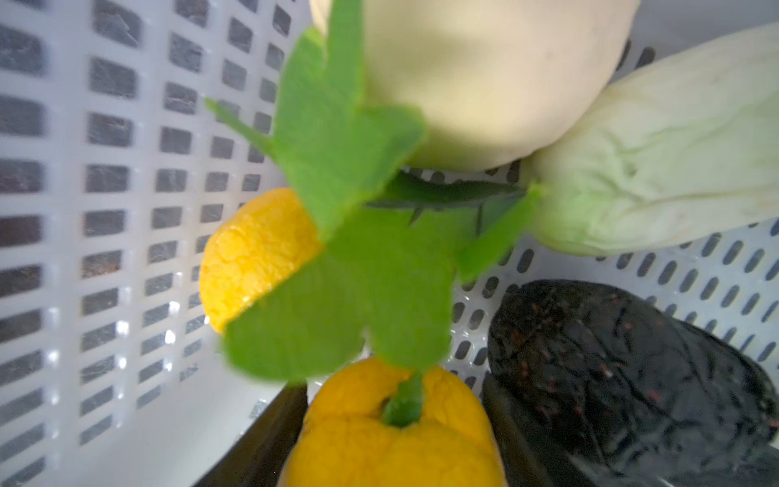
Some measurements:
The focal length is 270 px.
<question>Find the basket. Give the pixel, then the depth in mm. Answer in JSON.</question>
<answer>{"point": [106, 211], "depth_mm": 68}</answer>
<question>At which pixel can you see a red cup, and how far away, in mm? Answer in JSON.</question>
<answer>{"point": null, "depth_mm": null}</answer>
